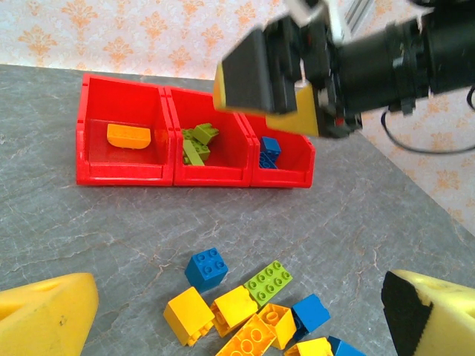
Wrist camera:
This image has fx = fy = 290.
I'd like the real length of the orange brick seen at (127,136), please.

Approximately 6.2 cm

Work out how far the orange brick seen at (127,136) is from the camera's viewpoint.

Approximately 44.6 cm

